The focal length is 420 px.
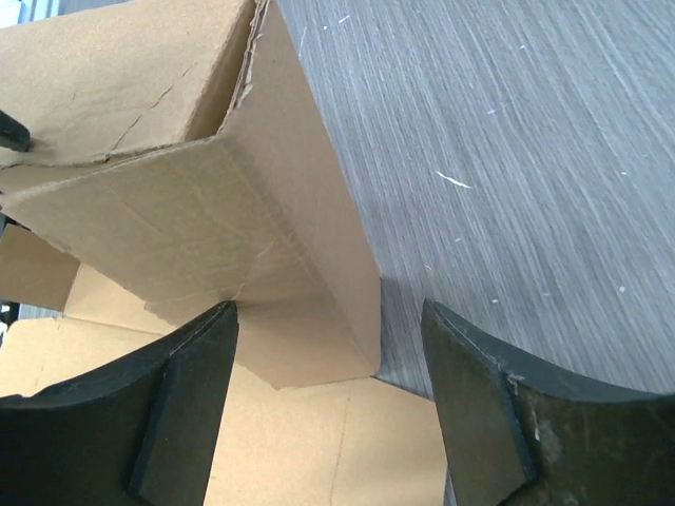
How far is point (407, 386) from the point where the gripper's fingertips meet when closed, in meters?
0.11

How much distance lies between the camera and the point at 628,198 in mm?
229

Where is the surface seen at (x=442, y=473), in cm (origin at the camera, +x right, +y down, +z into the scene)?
(5.7, 11.1, 21.2)

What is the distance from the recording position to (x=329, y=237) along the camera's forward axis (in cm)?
14.9

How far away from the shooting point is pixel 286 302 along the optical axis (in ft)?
0.48

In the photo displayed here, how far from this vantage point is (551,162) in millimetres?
250

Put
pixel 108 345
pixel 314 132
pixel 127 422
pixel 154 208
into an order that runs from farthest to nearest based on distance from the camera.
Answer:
pixel 108 345 → pixel 314 132 → pixel 154 208 → pixel 127 422

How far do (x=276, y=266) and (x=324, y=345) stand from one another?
7.2 cm

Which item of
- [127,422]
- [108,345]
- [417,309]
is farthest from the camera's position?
[108,345]

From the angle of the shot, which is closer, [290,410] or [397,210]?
[290,410]

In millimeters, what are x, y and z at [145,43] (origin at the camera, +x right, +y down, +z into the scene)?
(-53, -61, 116)

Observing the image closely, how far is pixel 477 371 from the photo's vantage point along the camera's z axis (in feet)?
0.30

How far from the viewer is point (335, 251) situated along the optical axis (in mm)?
156

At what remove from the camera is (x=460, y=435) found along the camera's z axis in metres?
0.10

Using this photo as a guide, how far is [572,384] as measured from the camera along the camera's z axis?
7.2 centimetres

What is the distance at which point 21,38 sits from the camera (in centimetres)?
14.1

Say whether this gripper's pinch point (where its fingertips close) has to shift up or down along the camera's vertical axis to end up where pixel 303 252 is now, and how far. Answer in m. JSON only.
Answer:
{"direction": "up", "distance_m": 0.019}

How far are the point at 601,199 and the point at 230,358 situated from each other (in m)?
0.22

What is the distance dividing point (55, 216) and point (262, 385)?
18.3 cm

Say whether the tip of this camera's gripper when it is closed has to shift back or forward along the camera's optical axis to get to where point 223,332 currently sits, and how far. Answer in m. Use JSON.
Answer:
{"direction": "back", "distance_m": 0.019}

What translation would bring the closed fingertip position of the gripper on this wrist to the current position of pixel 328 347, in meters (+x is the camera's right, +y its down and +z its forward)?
(0.001, 0.023, 0.040)

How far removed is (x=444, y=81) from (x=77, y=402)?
0.30 metres

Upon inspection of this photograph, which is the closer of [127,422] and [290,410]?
[127,422]

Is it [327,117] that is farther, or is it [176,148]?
[327,117]

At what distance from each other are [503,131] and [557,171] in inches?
1.72

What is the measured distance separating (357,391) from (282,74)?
0.18 meters

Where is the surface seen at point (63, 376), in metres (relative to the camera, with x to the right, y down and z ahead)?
(-0.205, 0.091, 0.314)
